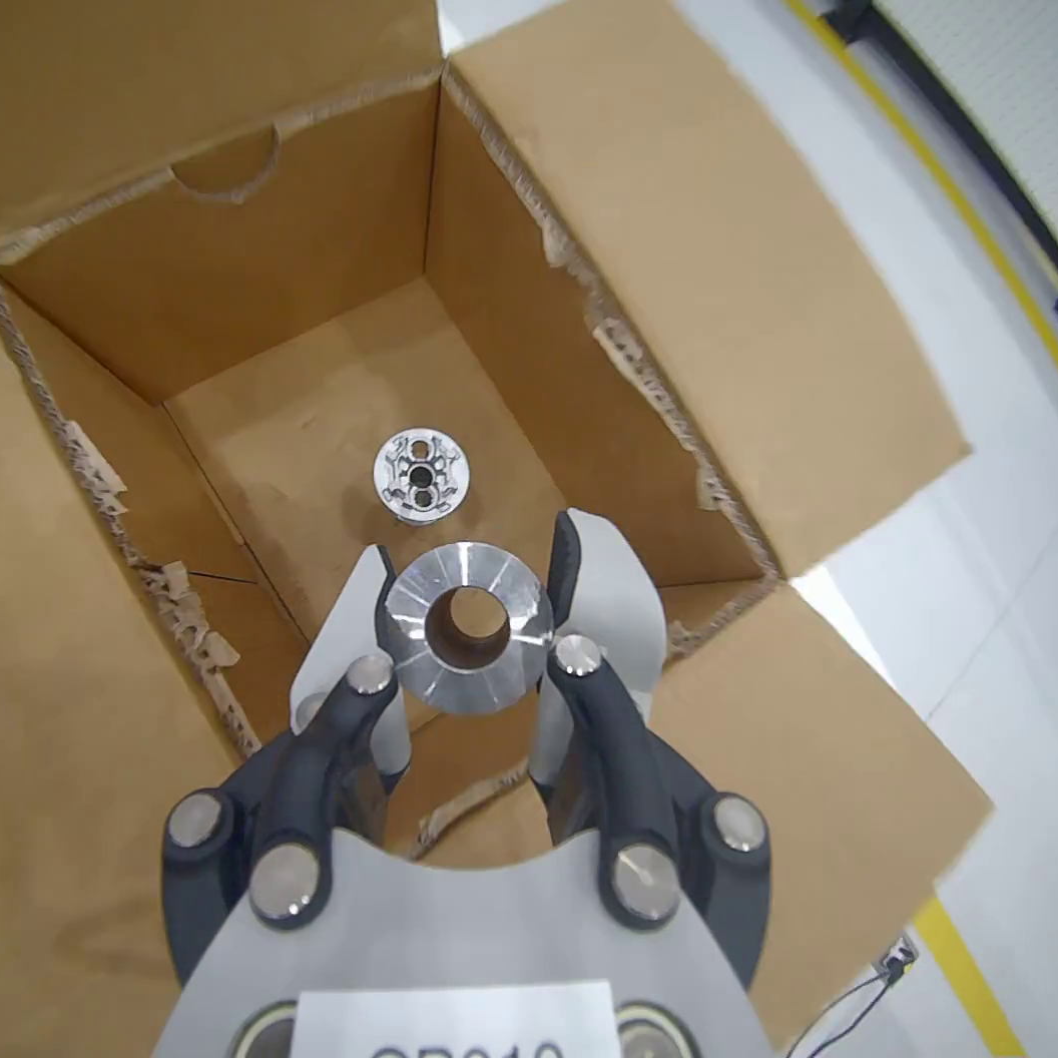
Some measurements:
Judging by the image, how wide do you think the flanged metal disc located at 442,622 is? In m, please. 0.033
